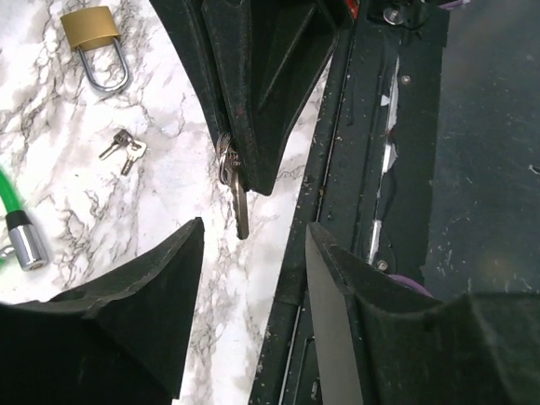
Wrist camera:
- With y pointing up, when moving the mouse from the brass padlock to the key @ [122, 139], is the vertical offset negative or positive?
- negative
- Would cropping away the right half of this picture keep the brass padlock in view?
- yes
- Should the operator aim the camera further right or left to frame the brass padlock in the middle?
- left
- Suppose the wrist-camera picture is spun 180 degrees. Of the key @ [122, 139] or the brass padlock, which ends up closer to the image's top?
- the key
